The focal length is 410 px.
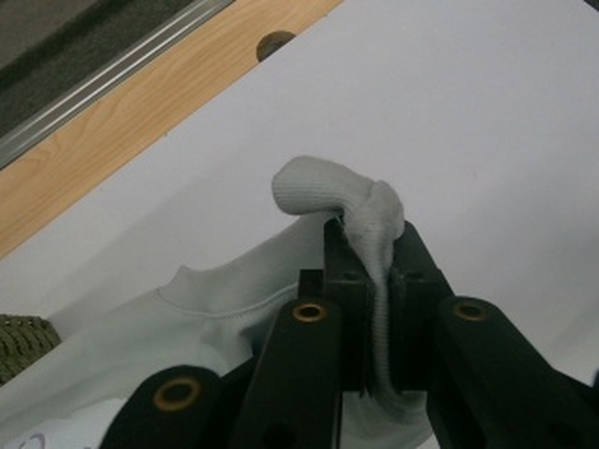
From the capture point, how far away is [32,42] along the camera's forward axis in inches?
50.80

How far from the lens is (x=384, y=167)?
0.36m

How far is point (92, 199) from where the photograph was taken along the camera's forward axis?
14.97 inches

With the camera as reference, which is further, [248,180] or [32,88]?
[32,88]

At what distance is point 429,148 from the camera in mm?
357

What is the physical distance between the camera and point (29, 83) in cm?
125.6

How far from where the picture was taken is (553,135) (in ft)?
1.14

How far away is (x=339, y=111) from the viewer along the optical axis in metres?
0.38

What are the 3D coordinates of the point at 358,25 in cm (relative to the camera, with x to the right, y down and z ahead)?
(5.9, -19.9, 40.0)

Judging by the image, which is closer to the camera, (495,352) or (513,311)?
(495,352)

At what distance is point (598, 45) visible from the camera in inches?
14.39

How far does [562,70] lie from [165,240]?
0.40m

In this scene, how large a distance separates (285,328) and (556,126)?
378 millimetres

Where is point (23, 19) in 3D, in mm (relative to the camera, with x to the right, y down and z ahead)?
(-869, -648, 1315)

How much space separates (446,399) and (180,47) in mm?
458

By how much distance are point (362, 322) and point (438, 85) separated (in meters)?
0.35

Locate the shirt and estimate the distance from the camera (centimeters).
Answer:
(337, 191), 9.9 centimeters

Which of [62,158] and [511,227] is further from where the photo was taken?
[62,158]
